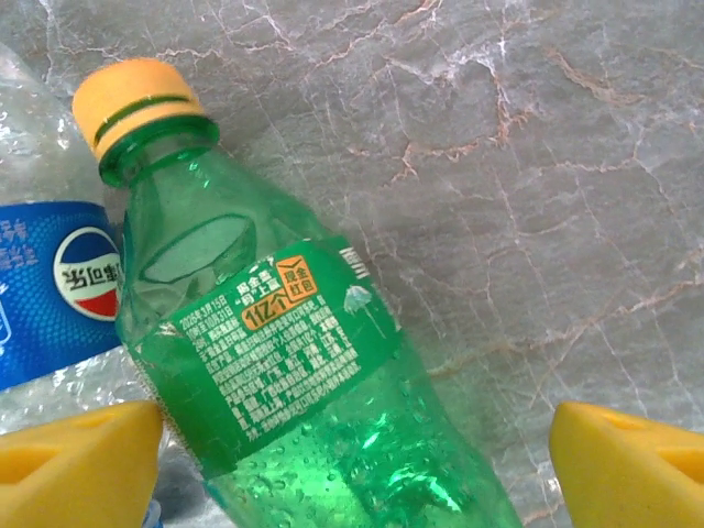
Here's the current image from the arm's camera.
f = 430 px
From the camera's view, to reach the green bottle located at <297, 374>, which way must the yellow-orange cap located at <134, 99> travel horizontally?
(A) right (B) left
(A) right

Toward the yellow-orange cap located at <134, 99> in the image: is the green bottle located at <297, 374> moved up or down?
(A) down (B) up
(B) up

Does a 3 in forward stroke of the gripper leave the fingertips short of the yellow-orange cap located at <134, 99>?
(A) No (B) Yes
(A) No

